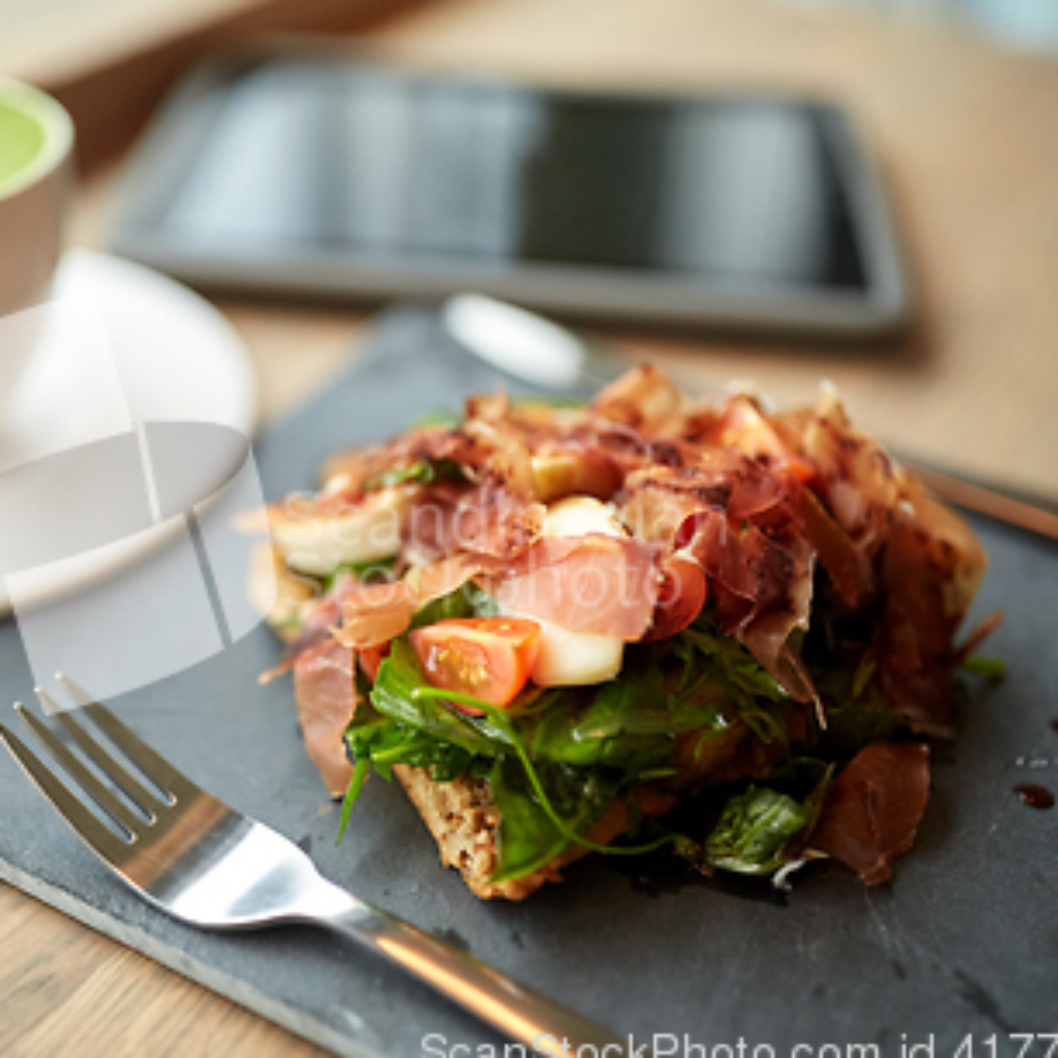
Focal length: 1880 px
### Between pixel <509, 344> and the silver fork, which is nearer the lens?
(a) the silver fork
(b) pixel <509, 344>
a

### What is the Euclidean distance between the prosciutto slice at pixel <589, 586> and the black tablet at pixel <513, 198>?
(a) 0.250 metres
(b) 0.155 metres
a

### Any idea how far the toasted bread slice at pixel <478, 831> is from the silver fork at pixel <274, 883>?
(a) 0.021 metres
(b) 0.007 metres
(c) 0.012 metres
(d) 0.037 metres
d

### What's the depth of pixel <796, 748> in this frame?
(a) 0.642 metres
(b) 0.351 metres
b

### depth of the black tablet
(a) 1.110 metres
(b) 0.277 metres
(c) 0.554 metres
c

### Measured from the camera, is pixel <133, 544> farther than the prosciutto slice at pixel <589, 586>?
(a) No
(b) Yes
b

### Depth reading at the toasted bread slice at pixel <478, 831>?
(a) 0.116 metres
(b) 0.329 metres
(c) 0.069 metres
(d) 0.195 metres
b

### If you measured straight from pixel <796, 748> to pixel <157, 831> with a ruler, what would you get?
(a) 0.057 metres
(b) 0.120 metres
b

